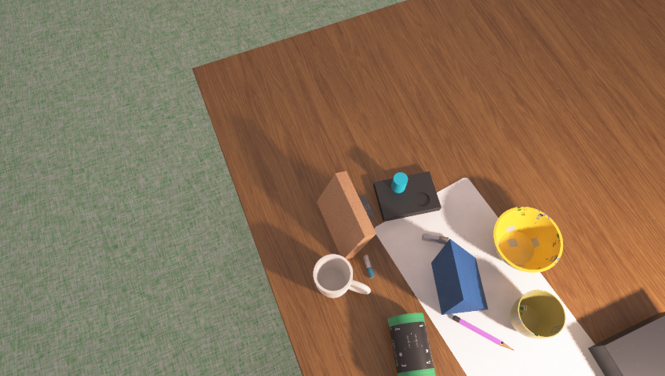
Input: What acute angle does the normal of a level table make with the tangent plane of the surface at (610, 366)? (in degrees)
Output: 0
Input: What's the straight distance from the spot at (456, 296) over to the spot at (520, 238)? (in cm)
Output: 24.5
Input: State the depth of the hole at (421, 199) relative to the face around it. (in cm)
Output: 0.4
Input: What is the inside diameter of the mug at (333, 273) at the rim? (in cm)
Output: 6.1
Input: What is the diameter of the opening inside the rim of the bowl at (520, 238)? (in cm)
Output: 11.6
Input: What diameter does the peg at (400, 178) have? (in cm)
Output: 2.8
